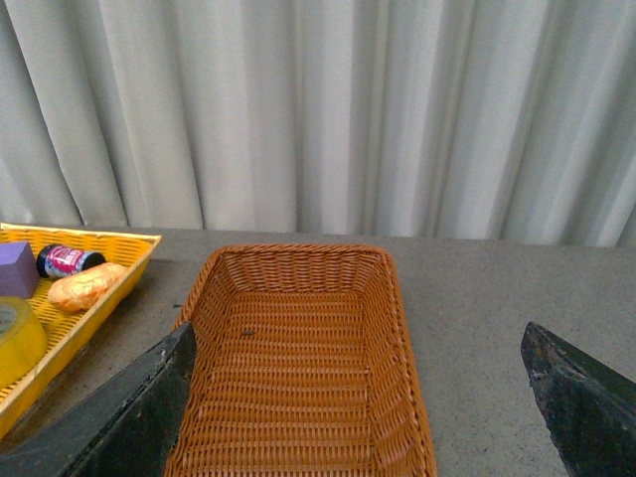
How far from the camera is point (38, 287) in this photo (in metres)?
0.562

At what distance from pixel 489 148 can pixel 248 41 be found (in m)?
0.398

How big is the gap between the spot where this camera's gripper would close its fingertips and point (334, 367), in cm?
34.6

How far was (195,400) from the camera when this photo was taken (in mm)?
380

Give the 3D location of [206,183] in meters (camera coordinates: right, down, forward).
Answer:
(-0.196, -0.105, 0.692)

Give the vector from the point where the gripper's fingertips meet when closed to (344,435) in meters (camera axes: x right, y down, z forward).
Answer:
(0.016, 0.153, 0.258)

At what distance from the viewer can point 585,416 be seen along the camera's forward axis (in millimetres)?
78

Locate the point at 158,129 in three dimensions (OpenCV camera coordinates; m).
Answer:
(-0.248, -0.176, 0.611)

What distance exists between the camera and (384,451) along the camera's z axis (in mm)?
336

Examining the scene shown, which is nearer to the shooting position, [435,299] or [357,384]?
[357,384]

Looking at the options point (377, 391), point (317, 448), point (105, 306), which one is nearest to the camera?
point (317, 448)

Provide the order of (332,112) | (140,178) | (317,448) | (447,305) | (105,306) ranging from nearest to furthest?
(317,448)
(105,306)
(447,305)
(332,112)
(140,178)

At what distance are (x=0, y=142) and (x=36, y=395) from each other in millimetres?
468

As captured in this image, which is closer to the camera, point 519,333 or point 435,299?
point 519,333

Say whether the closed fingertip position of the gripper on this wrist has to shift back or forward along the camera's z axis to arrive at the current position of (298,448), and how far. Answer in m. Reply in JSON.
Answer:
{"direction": "forward", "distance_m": 0.246}

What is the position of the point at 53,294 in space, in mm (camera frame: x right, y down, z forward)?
(-334, 65, 493)

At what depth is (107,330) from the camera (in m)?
0.497

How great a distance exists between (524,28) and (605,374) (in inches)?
23.36

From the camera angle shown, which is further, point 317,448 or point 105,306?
point 105,306

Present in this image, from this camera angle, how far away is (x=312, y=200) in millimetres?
708

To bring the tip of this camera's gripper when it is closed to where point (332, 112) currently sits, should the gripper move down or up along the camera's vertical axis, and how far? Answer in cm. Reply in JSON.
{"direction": "up", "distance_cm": 22.4}

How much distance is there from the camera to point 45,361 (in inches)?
14.79

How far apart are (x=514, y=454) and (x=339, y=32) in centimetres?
54.4

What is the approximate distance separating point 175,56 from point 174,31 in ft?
0.108

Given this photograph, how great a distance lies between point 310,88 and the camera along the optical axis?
1.994 feet

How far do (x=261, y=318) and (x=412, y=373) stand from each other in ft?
0.689

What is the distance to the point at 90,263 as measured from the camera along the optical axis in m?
0.546
